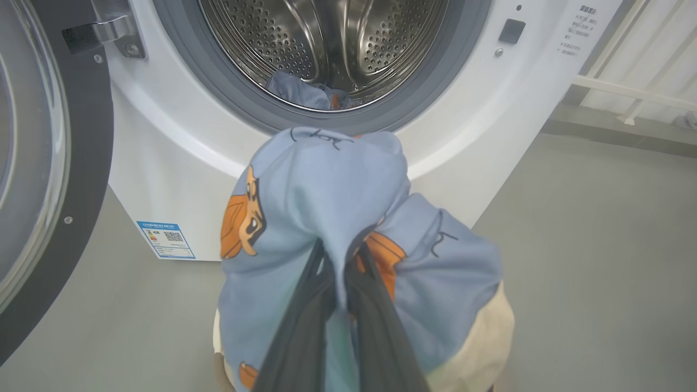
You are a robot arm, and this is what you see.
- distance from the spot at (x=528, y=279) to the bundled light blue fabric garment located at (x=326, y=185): 71.5 centimeters.
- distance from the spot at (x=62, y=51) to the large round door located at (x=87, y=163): 9.5 centimeters.
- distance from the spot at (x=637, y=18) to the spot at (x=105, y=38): 187.9 centimeters.
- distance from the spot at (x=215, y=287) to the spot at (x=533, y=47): 61.7 centimeters.
